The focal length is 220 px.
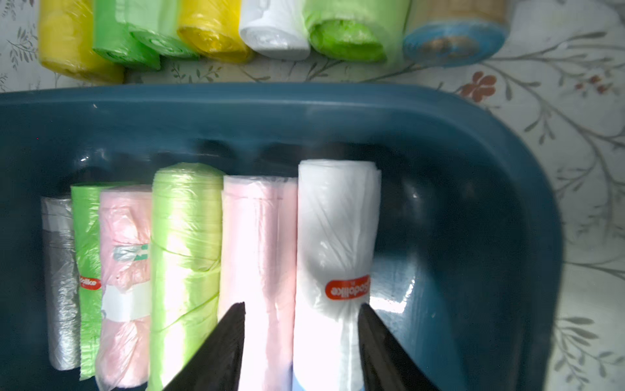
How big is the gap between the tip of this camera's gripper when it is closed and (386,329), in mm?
34

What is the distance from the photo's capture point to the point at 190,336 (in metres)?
0.13

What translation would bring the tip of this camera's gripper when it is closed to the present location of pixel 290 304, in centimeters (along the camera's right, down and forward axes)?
(-0.8, 0.9, 2.9)

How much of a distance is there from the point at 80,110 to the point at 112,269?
3.84 inches

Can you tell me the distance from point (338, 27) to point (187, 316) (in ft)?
0.58

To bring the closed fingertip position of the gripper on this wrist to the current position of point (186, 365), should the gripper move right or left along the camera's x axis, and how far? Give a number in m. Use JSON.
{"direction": "left", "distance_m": 0.034}

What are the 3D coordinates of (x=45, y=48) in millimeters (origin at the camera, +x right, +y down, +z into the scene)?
(-193, -101, 164)

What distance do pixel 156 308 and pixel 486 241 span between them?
0.18 meters

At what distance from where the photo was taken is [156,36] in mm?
145

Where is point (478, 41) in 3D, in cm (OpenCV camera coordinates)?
(7.9, -6.3, 9.8)

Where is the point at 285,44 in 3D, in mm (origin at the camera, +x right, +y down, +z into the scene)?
(-10, -84, 133)

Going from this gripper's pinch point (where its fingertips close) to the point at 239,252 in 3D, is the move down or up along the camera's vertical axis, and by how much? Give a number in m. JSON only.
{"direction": "up", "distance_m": 0.018}

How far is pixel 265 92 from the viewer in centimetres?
8.8

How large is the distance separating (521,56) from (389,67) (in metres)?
0.07

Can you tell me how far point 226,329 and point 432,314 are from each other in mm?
121

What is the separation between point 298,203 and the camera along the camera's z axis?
0.12 meters

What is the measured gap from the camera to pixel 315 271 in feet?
0.38

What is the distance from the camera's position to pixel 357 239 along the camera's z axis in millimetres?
112

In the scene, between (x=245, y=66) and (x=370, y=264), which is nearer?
(x=370, y=264)

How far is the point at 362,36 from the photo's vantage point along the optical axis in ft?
0.39

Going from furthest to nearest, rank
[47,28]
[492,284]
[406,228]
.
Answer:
[47,28], [406,228], [492,284]

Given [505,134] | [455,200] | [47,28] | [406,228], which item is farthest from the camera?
[47,28]

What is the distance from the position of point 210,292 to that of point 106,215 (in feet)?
0.29

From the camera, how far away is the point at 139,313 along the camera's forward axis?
0.15 metres

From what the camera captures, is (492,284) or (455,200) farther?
(455,200)

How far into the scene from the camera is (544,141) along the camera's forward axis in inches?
4.63
